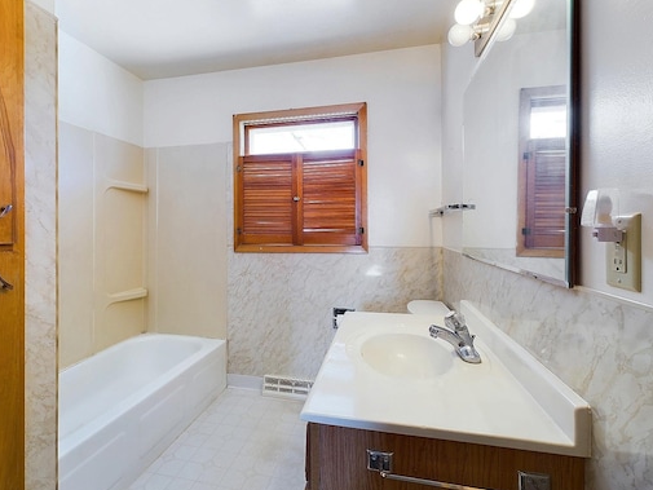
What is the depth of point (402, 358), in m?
1.292
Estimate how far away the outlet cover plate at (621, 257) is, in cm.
53.0
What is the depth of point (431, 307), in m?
1.946
